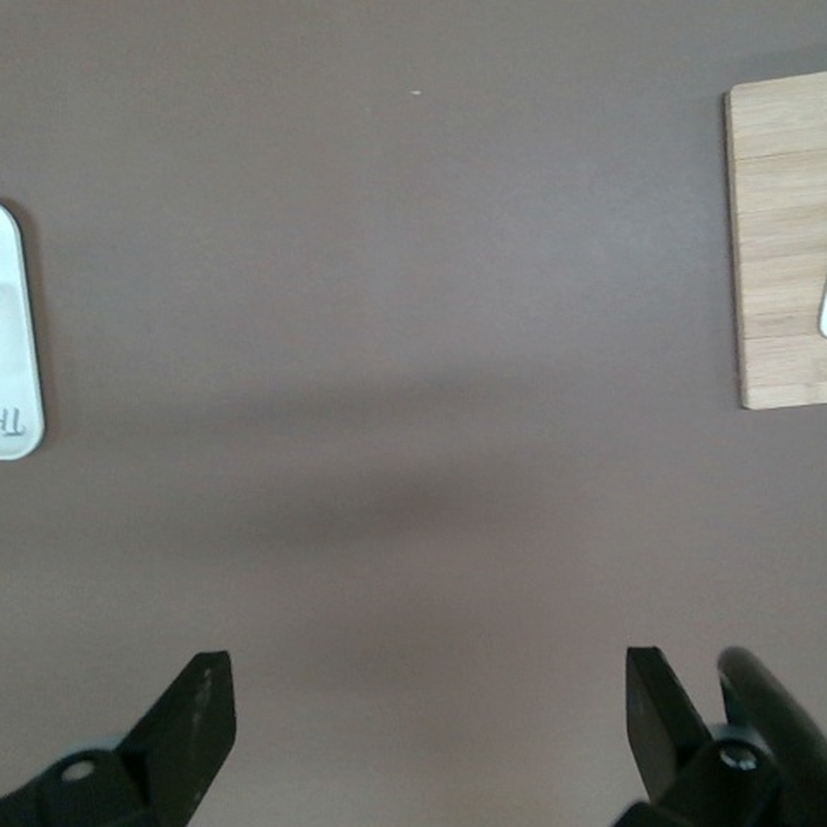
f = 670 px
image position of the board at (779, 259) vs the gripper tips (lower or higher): higher
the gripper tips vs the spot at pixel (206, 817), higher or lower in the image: higher
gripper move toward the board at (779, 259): 24 centimetres to the right, then 14 centimetres up, then 34 centimetres forward
